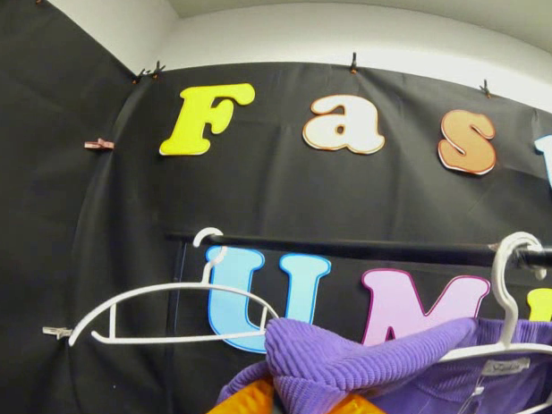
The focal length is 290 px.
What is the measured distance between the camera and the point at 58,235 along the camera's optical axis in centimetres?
75.9

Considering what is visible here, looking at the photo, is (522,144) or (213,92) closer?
(522,144)

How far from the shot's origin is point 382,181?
741 millimetres

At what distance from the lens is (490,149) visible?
69.1 centimetres

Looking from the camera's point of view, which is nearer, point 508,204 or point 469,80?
point 508,204

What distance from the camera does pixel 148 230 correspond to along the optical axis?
0.827 metres

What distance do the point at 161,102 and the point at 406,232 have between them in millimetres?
1020

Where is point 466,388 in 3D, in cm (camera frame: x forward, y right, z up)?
(13.8, 14.5, -15.2)

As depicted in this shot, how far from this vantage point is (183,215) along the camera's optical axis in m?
0.819

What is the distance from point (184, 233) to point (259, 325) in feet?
1.218

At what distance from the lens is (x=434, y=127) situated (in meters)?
0.766

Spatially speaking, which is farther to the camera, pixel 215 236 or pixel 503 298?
pixel 215 236

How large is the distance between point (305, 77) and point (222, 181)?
1.678 feet

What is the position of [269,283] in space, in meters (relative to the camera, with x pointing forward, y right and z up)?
(0.711, -0.018, -0.224)

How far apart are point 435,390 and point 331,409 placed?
0.131 meters

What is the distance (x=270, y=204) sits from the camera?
77.0 cm

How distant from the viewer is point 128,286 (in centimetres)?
78.0
